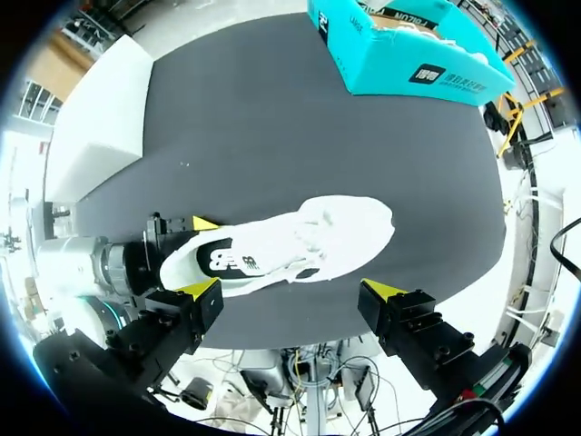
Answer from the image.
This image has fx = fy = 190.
**Question:** I need to know if the point at (374,97) is closer than 500 millimeters to the camera.
A. No
B. Yes
**Answer:** B

**Question:** I need to know if the point at (410,237) is closer than 200 millimeters to the camera.
A. Yes
B. No
**Answer:** B

**Question:** I need to know if the point at (182,199) is closer than 170 millimeters to the camera.
A. No
B. Yes
**Answer:** A

**Question:** I need to know if the point at (210,104) is closer than 500 millimeters to the camera.
A. Yes
B. No
**Answer:** A

**Question:** I need to know if the point at (263,331) is closer than 100 millimeters to the camera.
A. Yes
B. No
**Answer:** B

